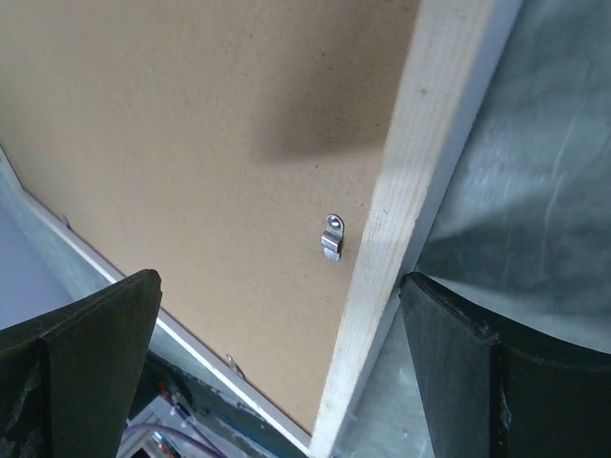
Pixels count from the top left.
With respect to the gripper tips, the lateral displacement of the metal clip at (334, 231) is 21 millimeters right.
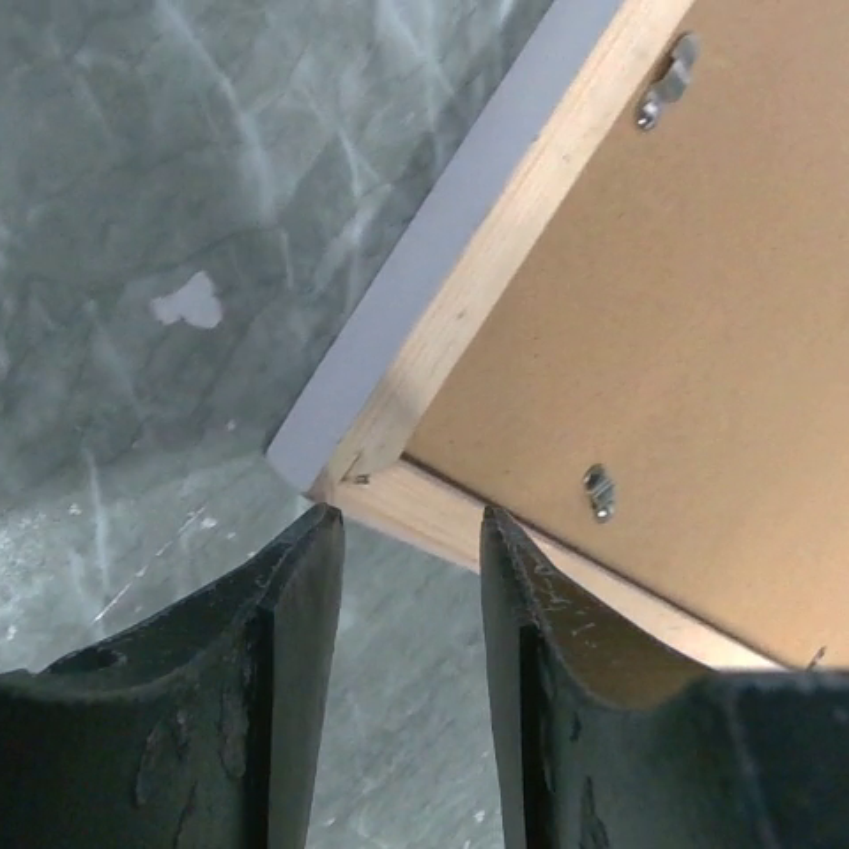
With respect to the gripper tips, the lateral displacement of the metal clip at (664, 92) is 56 millimeters right.
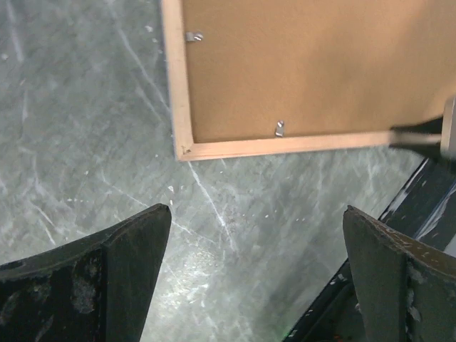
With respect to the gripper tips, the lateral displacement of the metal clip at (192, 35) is 64 millimeters left.
